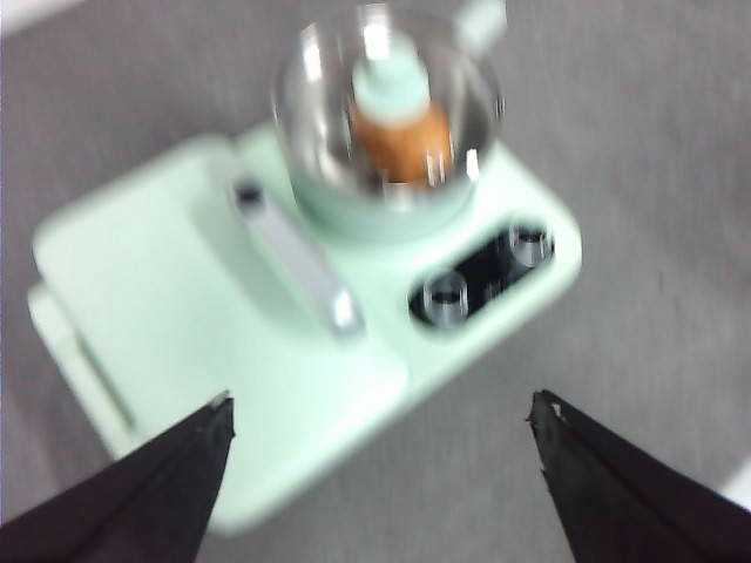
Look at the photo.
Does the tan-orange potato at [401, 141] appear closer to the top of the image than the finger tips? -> yes
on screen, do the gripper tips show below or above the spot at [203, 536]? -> above
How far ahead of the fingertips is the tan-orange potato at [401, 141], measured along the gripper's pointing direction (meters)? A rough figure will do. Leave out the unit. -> 0.26
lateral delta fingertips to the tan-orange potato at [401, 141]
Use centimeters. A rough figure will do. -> 1 to the right
